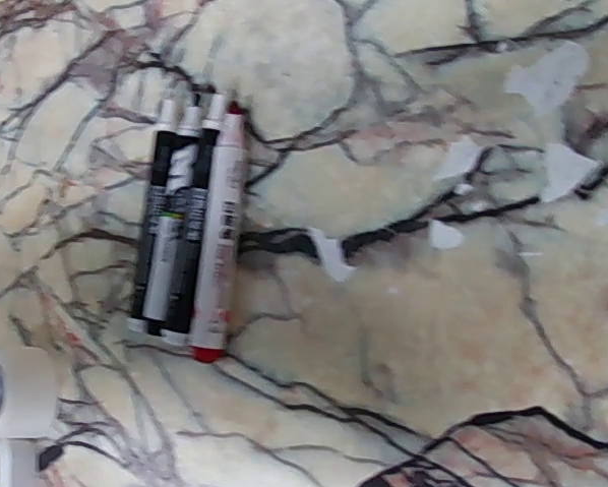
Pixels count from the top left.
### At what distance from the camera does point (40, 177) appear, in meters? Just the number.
0.492

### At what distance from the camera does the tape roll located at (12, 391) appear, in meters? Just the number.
0.415

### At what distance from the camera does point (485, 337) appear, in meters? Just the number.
0.247

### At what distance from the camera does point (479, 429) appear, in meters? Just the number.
0.242

